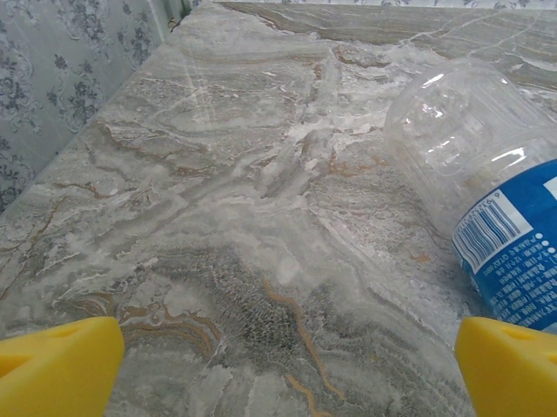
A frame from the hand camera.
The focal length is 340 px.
Distance of the surface at (278, 51) from the lens?
A: 20.5 centimeters B: 30.9 centimeters
B
how far is it the surface at (262, 142) to the surface at (278, 51)
A: 54.5 centimeters B: 12.4 centimeters C: 26.0 centimeters D: 114.5 centimeters
B
Is the surface at (50, 144) nearer than 16 centimeters to the camera or not?
A: No B: Yes
A
Looking at this photo, is the surface at (471, 334) farther from the camera than the surface at (262, 142)?
A: No B: Yes
A
Where along the depth axis is the surface at (301, 181), counting from the camera?
A: 10.4 centimeters B: 14.7 centimeters C: 20.8 centimeters D: 29.4 centimeters
C
Which is the far one, the surface at (543, 176) or the surface at (104, 204)?
A: the surface at (104, 204) B: the surface at (543, 176)
A
